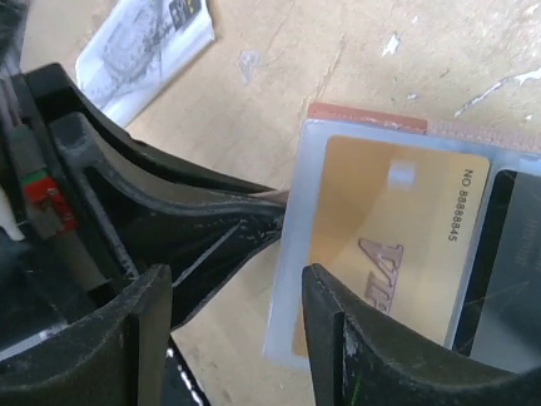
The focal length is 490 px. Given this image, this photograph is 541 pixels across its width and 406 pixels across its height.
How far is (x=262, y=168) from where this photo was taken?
0.253m

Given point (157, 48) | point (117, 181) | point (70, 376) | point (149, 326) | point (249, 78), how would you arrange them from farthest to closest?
1. point (157, 48)
2. point (249, 78)
3. point (117, 181)
4. point (149, 326)
5. point (70, 376)

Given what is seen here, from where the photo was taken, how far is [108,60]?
357 mm

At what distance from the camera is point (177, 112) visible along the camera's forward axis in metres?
0.307

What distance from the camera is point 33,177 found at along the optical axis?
0.125 metres

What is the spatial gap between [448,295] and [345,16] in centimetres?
12.1

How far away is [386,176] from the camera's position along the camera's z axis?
0.185 metres

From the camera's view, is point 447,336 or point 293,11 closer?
point 447,336

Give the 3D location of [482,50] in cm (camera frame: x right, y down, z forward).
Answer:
(7.2, -5.1, 17.2)

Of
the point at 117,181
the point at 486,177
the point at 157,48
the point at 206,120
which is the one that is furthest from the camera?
the point at 157,48

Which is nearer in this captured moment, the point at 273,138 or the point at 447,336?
the point at 447,336

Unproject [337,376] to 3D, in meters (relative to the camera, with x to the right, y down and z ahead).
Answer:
(0.013, 0.034, 0.095)

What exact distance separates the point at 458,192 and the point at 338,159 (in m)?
0.048

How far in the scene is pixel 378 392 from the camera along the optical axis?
0.223ft

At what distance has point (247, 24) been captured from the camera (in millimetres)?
257

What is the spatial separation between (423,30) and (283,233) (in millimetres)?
96

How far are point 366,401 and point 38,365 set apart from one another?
0.050 metres

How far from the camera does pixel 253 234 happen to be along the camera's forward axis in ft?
0.697

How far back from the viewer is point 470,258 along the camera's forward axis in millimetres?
167

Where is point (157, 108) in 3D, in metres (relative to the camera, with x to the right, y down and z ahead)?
(-0.075, -0.062, 0.324)

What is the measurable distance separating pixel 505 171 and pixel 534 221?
1.8 centimetres

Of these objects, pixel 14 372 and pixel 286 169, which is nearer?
pixel 14 372

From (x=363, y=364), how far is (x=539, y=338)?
102 millimetres
